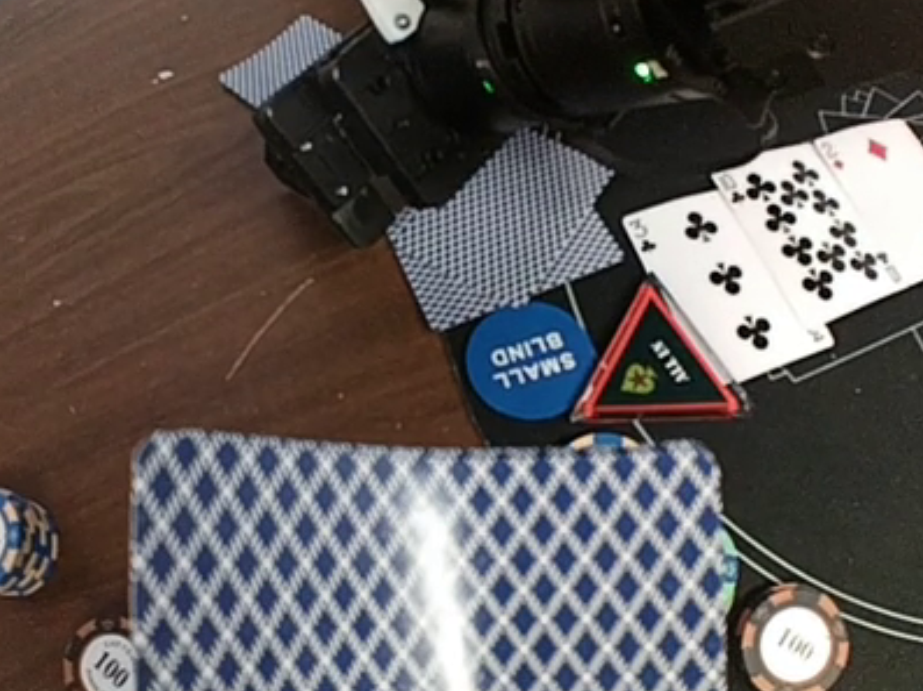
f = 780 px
Q: To pick up the blue button at (528, 359), how wide is it across? (in inches)
A: 2
Q: Q: distance between the blue button at (528, 359) and the card at (689, 243)? (in inches)
A: 3
Q: Can you tell how far the blue button at (528, 359) is from the camera? (in inches)
A: 12
